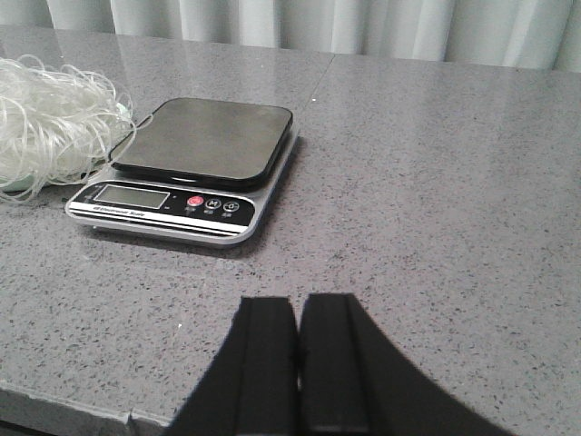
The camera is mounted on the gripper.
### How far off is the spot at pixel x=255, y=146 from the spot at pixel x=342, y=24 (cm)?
42.5

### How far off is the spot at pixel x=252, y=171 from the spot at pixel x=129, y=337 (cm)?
15.7

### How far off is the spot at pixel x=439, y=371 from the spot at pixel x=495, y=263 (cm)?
10.9

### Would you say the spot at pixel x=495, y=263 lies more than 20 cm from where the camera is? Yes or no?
yes

